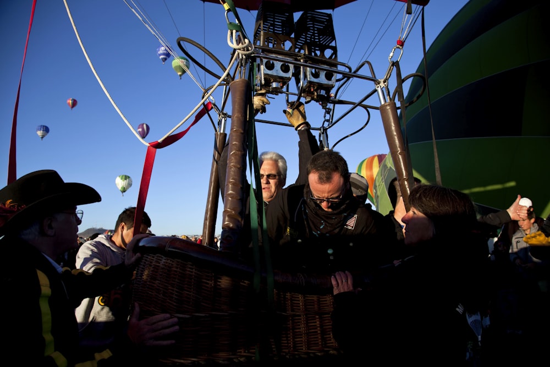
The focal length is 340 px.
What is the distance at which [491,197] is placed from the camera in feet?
16.7

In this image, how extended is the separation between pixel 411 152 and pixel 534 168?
94.6 inches

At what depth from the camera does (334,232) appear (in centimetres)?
177

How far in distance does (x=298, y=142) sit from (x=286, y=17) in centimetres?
101

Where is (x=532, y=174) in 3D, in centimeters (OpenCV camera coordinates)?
(360, -13, 470)

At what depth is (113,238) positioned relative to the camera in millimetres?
2582

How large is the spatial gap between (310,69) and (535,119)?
4281 millimetres

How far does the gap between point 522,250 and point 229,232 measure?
11.9 feet

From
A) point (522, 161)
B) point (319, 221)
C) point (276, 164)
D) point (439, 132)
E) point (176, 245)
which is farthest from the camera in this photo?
point (439, 132)

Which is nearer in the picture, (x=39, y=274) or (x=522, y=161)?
(x=39, y=274)

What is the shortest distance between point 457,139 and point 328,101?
13.7ft

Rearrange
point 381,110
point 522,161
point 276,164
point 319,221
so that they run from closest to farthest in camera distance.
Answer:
point 319,221
point 381,110
point 276,164
point 522,161

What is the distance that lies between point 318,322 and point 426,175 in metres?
5.77

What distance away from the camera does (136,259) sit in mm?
1523

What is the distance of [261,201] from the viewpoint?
120cm

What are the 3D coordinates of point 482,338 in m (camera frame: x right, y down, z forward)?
(1.80, 1.34, 2.91)

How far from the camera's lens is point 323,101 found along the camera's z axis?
2654 mm

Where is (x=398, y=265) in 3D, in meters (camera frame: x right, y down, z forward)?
(0.43, 0.28, 1.17)

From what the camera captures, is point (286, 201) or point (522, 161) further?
point (522, 161)

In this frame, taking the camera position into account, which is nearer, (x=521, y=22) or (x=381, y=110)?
(x=381, y=110)

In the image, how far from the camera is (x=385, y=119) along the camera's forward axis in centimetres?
212

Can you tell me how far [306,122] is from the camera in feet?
9.70

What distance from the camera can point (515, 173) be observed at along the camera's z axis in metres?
4.90
